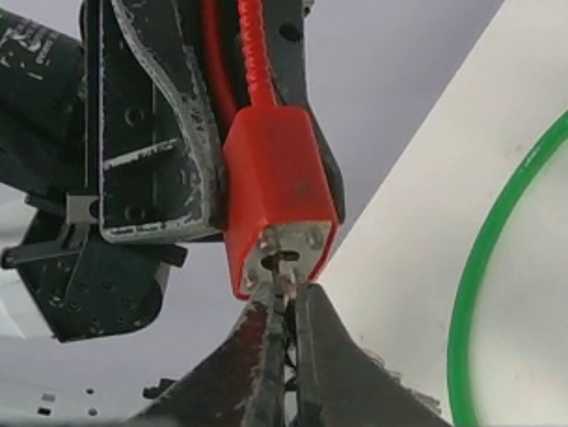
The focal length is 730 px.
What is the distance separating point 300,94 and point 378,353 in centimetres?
38.7

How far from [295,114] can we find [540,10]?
51.5 cm

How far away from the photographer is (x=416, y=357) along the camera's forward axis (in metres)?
0.515

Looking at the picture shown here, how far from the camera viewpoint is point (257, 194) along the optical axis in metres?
0.144

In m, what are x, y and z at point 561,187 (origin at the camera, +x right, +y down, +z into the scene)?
(0.181, -0.017, 0.469)

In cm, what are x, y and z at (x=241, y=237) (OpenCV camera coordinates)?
(-0.9, 0.5, 15.0)

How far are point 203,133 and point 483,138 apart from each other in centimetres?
45.1

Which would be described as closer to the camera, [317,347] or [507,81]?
[317,347]

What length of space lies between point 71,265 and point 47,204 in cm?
3.1

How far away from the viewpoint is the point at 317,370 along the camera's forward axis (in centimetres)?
9.6

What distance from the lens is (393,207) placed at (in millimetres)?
658

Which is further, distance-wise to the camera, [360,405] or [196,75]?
[196,75]

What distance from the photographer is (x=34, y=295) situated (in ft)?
1.156

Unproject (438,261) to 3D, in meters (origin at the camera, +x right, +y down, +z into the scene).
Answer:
(0.118, 0.037, 0.551)

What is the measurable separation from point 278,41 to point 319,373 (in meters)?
0.143

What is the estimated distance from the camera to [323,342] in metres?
0.107

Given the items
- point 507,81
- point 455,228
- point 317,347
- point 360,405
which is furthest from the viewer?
point 507,81

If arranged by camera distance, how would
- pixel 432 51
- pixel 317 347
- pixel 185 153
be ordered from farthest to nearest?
pixel 432 51 → pixel 185 153 → pixel 317 347

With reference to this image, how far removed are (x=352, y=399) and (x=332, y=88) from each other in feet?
2.236

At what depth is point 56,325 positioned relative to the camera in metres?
0.363

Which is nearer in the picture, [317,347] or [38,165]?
[317,347]

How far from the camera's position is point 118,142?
0.223 metres

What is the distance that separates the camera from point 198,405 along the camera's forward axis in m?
0.084
